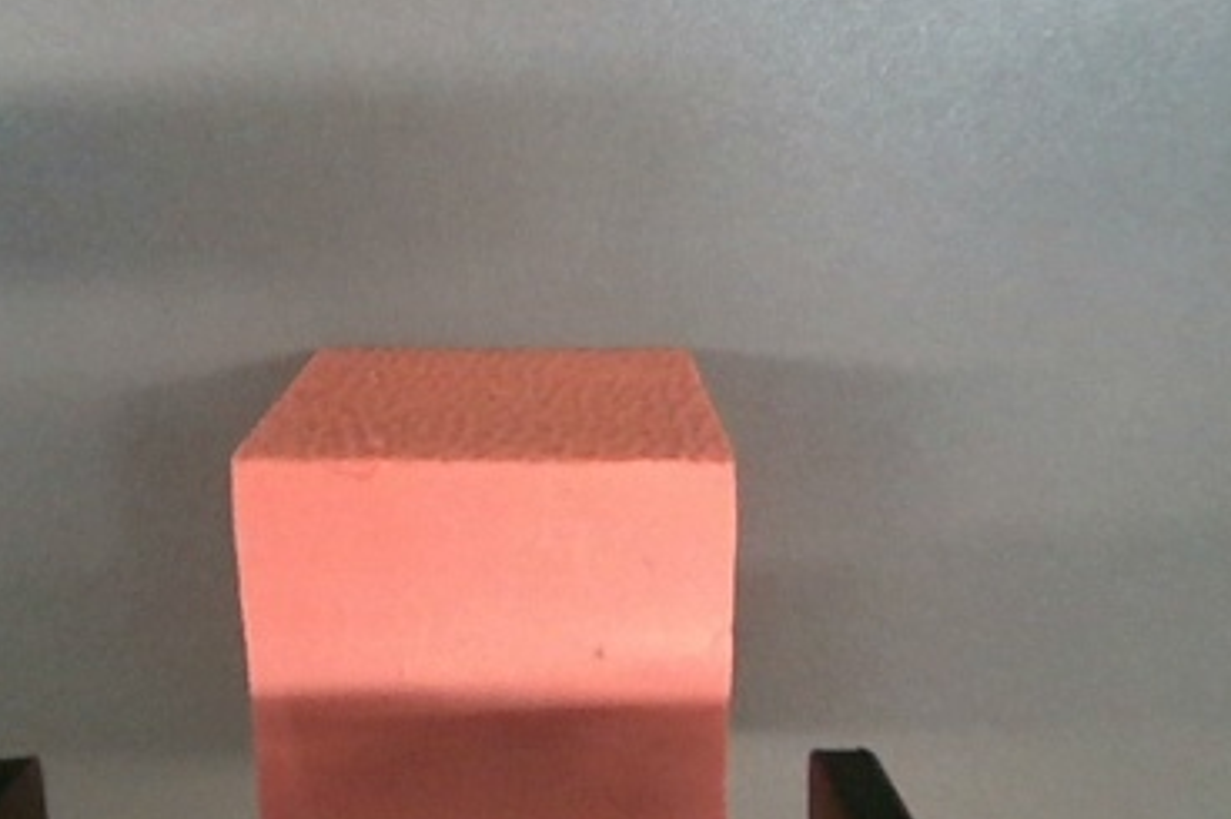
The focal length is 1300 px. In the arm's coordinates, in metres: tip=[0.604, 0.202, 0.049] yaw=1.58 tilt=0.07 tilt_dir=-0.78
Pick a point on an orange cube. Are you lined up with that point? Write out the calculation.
Orange cube: pixel (483, 633)
Spot straight below the gripper: (430, 770)
Offset right in the picture: about 0.007 m
Offset up in the picture: about 0.022 m
Picture right, in the arm's axes = (cos(yaw), sin(yaw)) = (cos(1.58), sin(1.58)) = (-0.009, 1.000)
Picture up, in the arm's axes = (-sin(yaw), cos(yaw)) = (-1.000, -0.009)
Move = offset right * picture right + offset up * picture up = 0.007 * (-0.009, 1.000) + 0.022 * (-1.000, -0.009) = (-0.022, 0.007) m
New position = tip + move = (0.604, 0.202) + (-0.022, 0.007) = (0.582, 0.209) m
Length of the move = sqrt((-0.022)^2 + 0.007^2) = 0.023 m
Lined up (within 0.02 m)? 0.023 >= 0.02, so no
